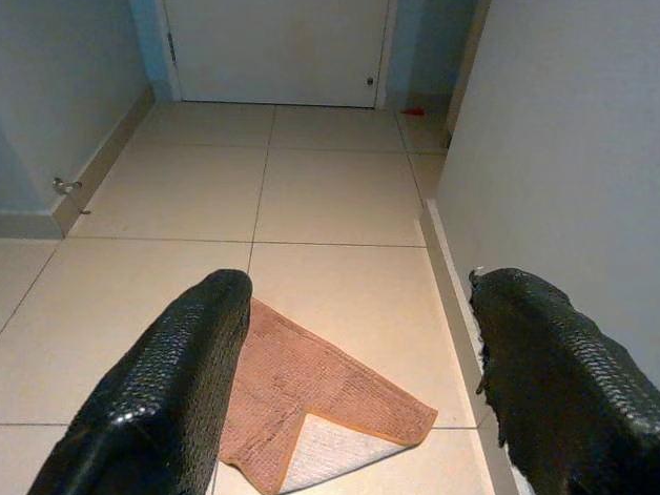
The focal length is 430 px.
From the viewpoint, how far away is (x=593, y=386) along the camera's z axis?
0.203ft

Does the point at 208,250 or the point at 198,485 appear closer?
the point at 198,485

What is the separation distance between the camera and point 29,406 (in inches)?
33.38

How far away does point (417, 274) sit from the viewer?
1.117m

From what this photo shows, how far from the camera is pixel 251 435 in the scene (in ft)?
2.719

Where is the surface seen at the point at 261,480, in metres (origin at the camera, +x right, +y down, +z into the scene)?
(-0.125, 0.424, 0.778)

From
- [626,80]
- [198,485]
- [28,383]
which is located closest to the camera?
[198,485]

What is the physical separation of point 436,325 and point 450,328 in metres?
0.033

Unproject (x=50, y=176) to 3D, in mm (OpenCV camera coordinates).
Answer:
(-718, -184, 1095)

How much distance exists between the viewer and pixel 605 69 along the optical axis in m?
0.553

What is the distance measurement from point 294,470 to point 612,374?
83.5 centimetres

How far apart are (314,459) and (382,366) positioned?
0.239 metres

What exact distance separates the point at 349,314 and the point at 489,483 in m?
0.438

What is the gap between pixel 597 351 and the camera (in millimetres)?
65

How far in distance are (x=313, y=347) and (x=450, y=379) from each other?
304 mm

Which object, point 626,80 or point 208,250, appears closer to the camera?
point 626,80

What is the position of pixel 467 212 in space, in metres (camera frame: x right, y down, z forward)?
(0.317, -0.080, 0.984)

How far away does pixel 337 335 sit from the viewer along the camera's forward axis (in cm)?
98.2

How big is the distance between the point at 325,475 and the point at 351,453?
6.3 cm

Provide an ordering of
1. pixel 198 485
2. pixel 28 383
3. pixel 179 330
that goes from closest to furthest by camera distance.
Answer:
1. pixel 179 330
2. pixel 198 485
3. pixel 28 383

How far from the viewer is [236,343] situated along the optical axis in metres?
0.090

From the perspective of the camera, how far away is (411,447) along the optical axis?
32.69 inches

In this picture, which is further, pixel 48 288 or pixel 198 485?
pixel 48 288
